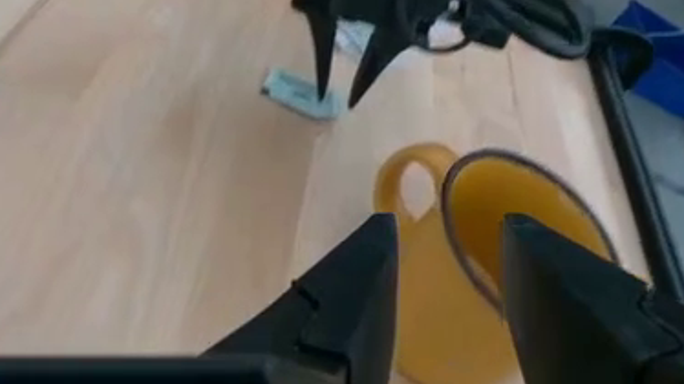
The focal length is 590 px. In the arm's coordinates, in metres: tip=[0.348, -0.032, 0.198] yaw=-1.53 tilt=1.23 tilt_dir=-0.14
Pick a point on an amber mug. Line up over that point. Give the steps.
Amber mug: pixel (452, 353)
Spot straight below the gripper: below the picture
Error right in the picture: about 0.101 m
Error up in the picture: about 0.072 m
Picture right, in the arm's axes = (cos(yaw), sin(yaw)) = (cos(-1.53), sin(-1.53)) = (0.041, -0.999)
Picture up, in the arm's axes = (-sin(yaw), cos(yaw)) = (0.999, 0.041)
Move = error right * picture right + error up * picture up = 0.101 * (0.041, -0.999) + 0.072 * (0.999, 0.041) = (0.076, -0.098) m
Goal = tip + move = (0.348, -0.032) + (0.076, -0.098) = (0.424, -0.130) m
Distance to move = sqrt(0.076^2 + (-0.098)^2) = 0.124 m
Lined up already (within 0.02 m)? 0.124 >= 0.02, so no
